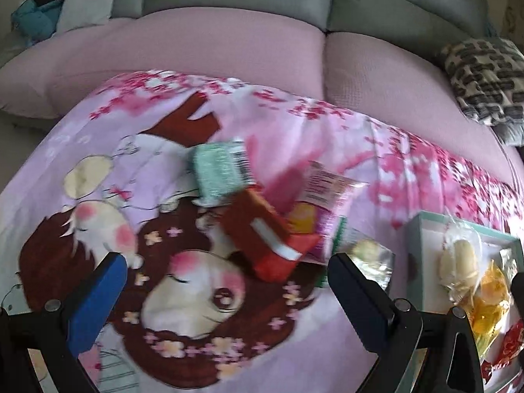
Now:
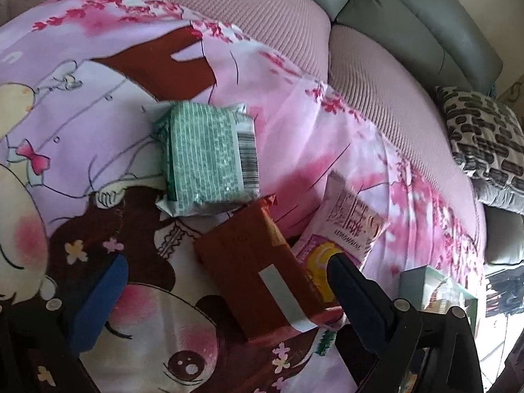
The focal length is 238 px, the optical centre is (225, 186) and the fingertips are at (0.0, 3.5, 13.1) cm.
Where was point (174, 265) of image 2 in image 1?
[211, 236]
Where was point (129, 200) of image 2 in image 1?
[181, 205]
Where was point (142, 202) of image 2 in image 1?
[188, 204]
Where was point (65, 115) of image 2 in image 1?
[134, 167]
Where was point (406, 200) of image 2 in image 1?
[402, 166]
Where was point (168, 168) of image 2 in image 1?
[197, 182]
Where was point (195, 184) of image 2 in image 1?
[212, 186]
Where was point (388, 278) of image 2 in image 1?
[389, 231]
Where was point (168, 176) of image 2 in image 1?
[199, 187]
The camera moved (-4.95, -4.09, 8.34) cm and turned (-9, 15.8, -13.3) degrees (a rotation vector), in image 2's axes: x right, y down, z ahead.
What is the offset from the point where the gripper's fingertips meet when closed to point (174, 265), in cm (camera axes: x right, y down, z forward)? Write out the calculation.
Same point in image 1: (211, 236)
Lens distortion: small
Corrected for the turn = (211, 236) rotated by (9, -15.8, 13.3) degrees = (136, 187)
Disparity in y = 187 − 265 = -78 px
Pixels from centre = 187 − 186 = 1 px
Depth = (focal length × move down − pixels from centre × move ahead) / disparity = (238 × (-4.09) − 1 × 8.34) / (-78) = (-973.42 − 8.34) / (-78) = -981.76 / (-78) = 12.6 cm
Right of the camera ≈ -2.9 cm
Down from the camera ≈ 4.4 cm
From the fingertips = (right, down, depth) − fingertips = (-2.9, 4.4, 12.6) − (0.0, 3.5, 13.1) = (-2.9, 0.9, -0.5) cm
Between the fingers? maybe
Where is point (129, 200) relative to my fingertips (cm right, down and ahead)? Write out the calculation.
Same point in image 1: (181, 205)
Lens distortion: small
Corrected for the turn = (181, 205) rotated by (9, -15.8, 13.3) degrees = (109, 148)
Disparity in y = 148 − 200 = -52 px
Pixels from centre = 148 − 186 = -38 px
Depth = (focal length × move down − pixels from centre × move ahead) / disparity = (238 × (-4.09) − (-38) × 8.34) / (-52) = (-973.42 − (-316.92)) / (-52) = -656.5 / (-52) = 12.6 cm
Right of the camera ≈ -5.4 cm
Down from the camera ≈ 0.8 cm
From the fingertips = (right, down, depth) − fingertips = (-5.4, 0.8, 12.6) − (0.0, 3.5, 13.1) = (-5.4, -2.7, -0.5) cm
Between the fingers? no
